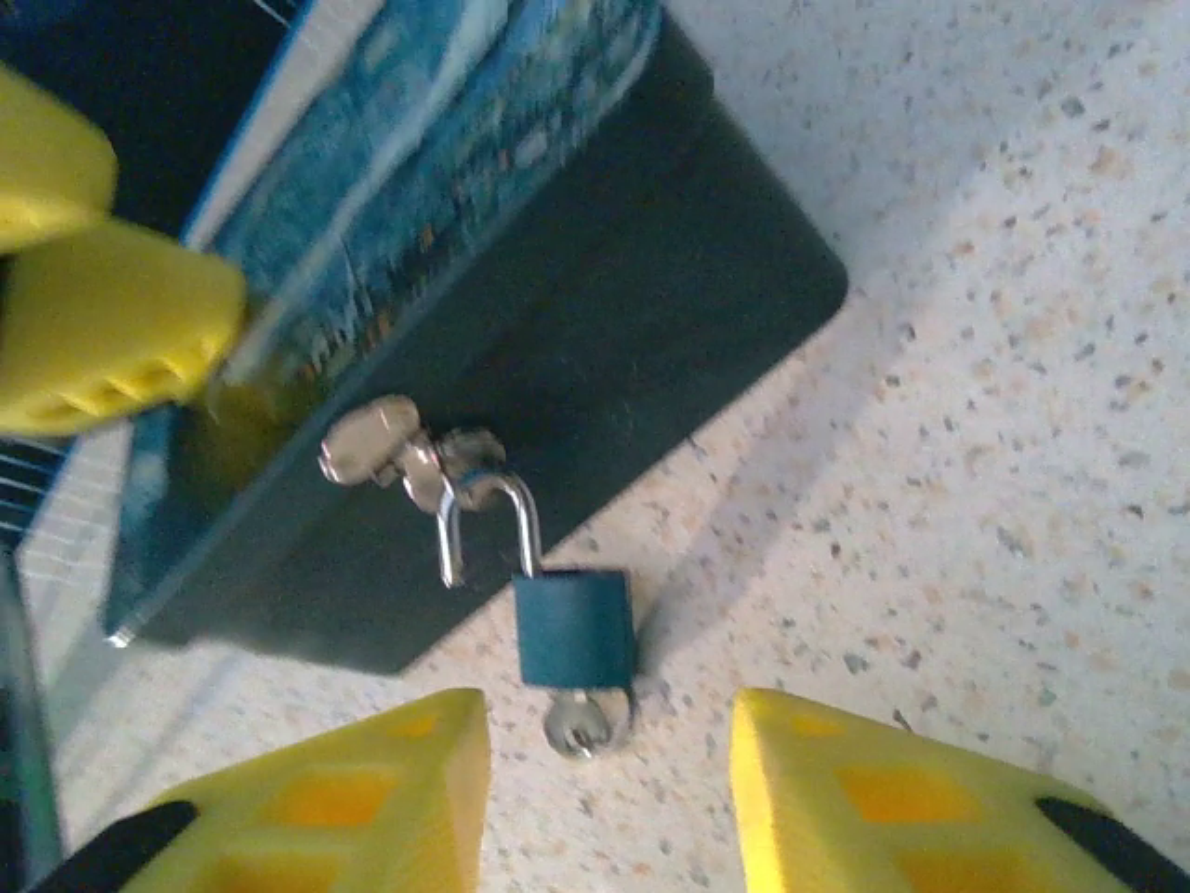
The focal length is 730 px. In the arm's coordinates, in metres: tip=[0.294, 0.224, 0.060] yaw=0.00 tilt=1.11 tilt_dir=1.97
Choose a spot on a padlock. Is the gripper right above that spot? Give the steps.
Padlock: at (575, 627)
Where the gripper would land: (791, 760)
Error right in the image ≈ -0.030 m
Error up in the image ≈ 0.024 m
Image right, in the arm's axes = (cos(yaw), sin(yaw)) = (cos(0.00), sin(0.00)) = (1.000, 0.000)
Image up, in the arm's axes = (-sin(yaw), cos(yaw)) = (0.000, 1.000)
Move = error right × image right + error up × image up = -0.030 × (1.000, 0.000) + 0.024 × (0.000, 1.000) = (-0.030, 0.024) m
Goal = tip + move = (0.294, 0.224) + (-0.030, 0.024) = (0.264, 0.248) m
Length of the move = √((-0.030)² + 0.024²) = 0.038 m
Lined up (within 0.02 m)? 0.038 ≥ 0.02, so no
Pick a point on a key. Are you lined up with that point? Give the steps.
Key: at (590, 719)
Where the gripper would land: (791, 760)
Error right in the image ≈ -0.041 m
Error up in the image ≈ 0.011 m
Image right, in the arm's axes = (cos(yaw), sin(yaw)) = (cos(0.00), sin(0.00)) = (1.000, 0.000)
Image up, in the arm's axes = (-sin(yaw), cos(yaw)) = (0.000, 1.000)
Move = error right × image right + error up × image up = -0.041 × (1.000, 0.000) + 0.011 × (0.000, 1.000) = (-0.041, 0.011) m
Goal = tip + move = (0.294, 0.224) + (-0.041, 0.011) = (0.253, 0.235) m
Length of the move = √((-0.041)² + 0.011²) = 0.042 m
Lined up (within 0.02 m)? 0.042 ≥ 0.02, so no
